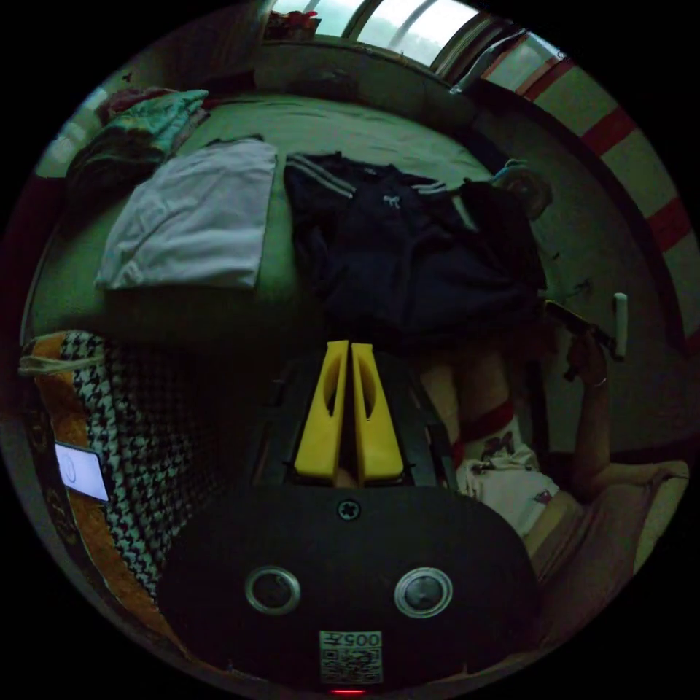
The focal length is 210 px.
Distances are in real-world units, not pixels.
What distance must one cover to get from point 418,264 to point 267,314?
0.283 meters

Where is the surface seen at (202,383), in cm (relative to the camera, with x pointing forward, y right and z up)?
(46.2, -40.6, -7.4)

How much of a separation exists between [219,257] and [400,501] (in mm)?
336

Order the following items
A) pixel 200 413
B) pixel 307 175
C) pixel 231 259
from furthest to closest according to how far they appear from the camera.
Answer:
1. pixel 200 413
2. pixel 307 175
3. pixel 231 259

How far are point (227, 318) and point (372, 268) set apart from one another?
242 millimetres

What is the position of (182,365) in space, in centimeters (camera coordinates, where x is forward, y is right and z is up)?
(39.1, -40.9, -2.4)

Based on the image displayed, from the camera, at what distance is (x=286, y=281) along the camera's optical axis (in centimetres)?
29.4

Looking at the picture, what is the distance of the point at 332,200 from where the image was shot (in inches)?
12.85

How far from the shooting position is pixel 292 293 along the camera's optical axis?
11.86 inches

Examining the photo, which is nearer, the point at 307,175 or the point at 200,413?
the point at 307,175

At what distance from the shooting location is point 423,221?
0.388 meters

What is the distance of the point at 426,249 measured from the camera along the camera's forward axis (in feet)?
1.183

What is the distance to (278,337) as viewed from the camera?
0.339 metres

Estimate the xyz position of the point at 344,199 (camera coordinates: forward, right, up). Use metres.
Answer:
(0.336, -0.016, 0.308)

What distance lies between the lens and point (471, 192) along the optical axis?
1.409 ft

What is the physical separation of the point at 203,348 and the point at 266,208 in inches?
10.63

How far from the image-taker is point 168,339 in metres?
0.256

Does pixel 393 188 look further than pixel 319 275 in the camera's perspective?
Yes

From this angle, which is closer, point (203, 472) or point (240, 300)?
point (240, 300)

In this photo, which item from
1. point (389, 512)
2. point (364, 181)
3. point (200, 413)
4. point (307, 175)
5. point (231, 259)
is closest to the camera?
point (389, 512)

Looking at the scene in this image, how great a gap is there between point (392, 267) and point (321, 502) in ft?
1.141

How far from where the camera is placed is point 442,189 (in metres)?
0.438

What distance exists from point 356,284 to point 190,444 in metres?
0.513
